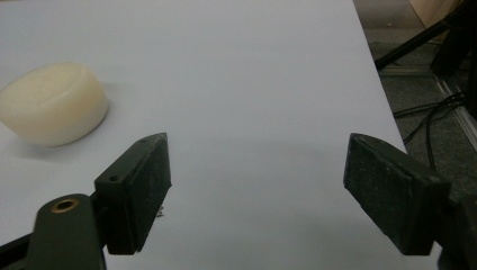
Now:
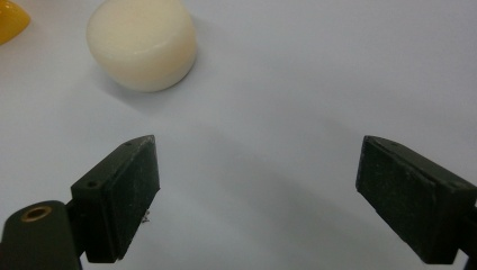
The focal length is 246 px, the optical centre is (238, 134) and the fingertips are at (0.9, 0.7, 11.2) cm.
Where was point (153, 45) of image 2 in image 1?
[58, 96]
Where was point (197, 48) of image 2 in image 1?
[108, 102]
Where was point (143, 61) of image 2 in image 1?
[49, 110]
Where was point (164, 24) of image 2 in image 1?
[68, 80]
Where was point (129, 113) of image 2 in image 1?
[46, 166]
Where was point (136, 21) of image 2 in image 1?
[42, 84]
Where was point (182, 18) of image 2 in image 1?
[84, 73]
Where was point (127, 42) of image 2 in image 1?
[33, 99]
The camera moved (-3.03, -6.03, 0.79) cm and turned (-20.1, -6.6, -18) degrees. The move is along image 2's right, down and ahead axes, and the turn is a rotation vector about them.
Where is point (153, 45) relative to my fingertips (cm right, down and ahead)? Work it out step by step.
Match in image 1: (58, 96)
Lens distortion: small
With the camera's turn undone = (58, 96) rotated by (20.1, 6.6, 18) degrees = (109, -51)
Disparity in y = -51 - 45 = -96 px
Pixels from centre = -51 - 134 = -185 px
Depth = (focal length * move down - pixels from centre * move ahead) / disparity = (246 * (-6.03) - (-185) * 0.79) / (-96) = (-1483.38 - (-146.15)) / (-96) = -1337.23 / (-96) = 13.9 cm
Right of the camera = (x - centre x) * depth / focal length = (153 - 238) * 13.9 / 246 = -4.8 cm
Down from the camera = (y - centre y) * depth / focal length = (45 - 134) * 13.9 / 246 = -5.0 cm
Offset = (right, down, depth) - fingertips = (-4.8, -5.0, 13.9) - (0.9, 0.7, 11.2) = (-5.7, -5.7, 2.7) cm
Would closing now pinch that exact spot? no
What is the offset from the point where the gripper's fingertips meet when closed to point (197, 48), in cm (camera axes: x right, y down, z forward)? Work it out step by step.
Match in image 1: (108, 102)
Lens distortion: small
With the camera's turn undone = (108, 102) rotated by (20.1, 6.6, 18) degrees = (158, -28)
Disparity in y = -28 - 48 = -76 px
Pixels from centre = -28 - 134 = -162 px
Depth = (focal length * move down - pixels from centre * move ahead) / disparity = (246 * (-6.03) - (-162) * 0.79) / (-76) = (-1483.38 - (-127.98)) / (-76) = -1355.4 / (-76) = 17.8 cm
Right of the camera = (x - centre x) * depth / focal length = (197 - 238) * 17.8 / 246 = -3.0 cm
Down from the camera = (y - centre y) * depth / focal length = (48 - 134) * 17.8 / 246 = -6.2 cm
Offset = (right, down, depth) - fingertips = (-3.0, -6.2, 17.8) - (0.9, 0.7, 11.2) = (-3.9, -6.9, 6.6) cm
Would closing now pinch that exact spot? no
